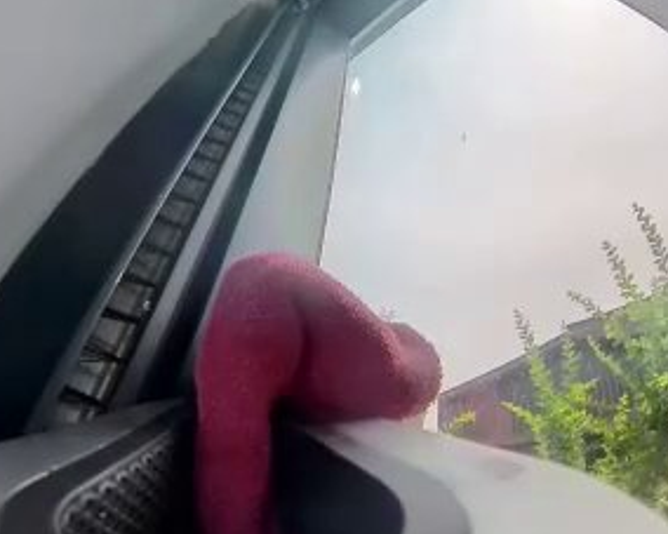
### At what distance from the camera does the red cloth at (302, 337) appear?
roughly 9.9 cm

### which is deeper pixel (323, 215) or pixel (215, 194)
pixel (323, 215)

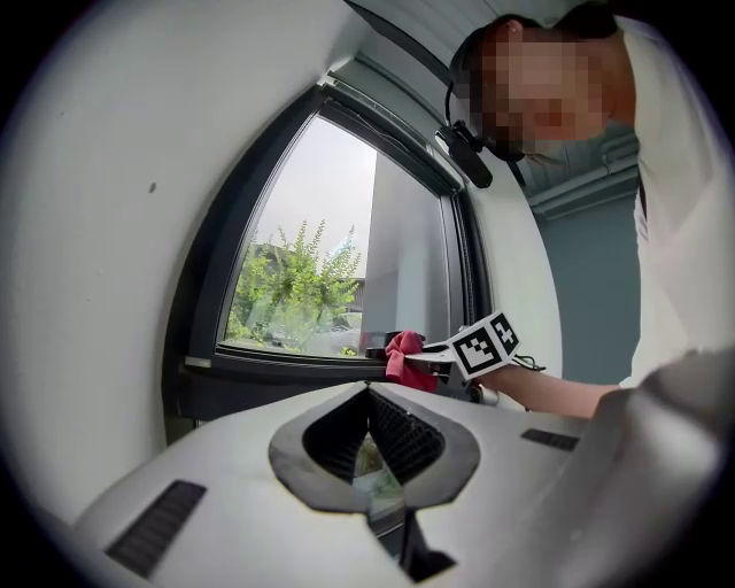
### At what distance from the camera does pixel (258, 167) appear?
roughly 21.9 cm

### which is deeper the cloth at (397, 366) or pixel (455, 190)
pixel (455, 190)

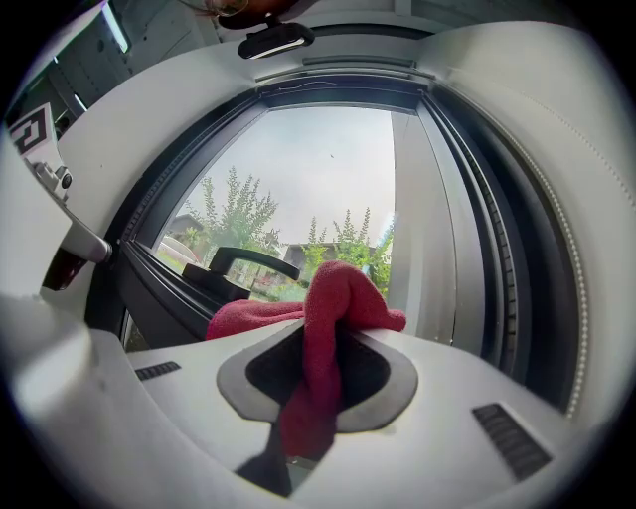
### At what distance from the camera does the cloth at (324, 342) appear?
roughly 8.4 cm

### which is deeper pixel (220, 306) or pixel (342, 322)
pixel (220, 306)

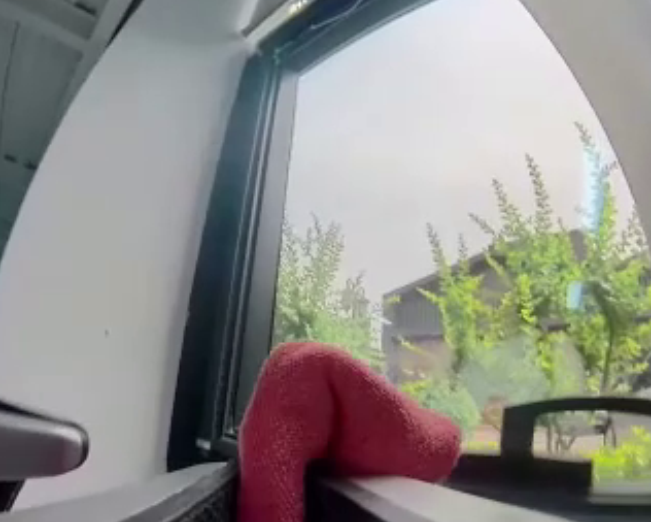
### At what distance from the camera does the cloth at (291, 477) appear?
roughly 8.0 cm

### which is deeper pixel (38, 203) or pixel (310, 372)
pixel (38, 203)

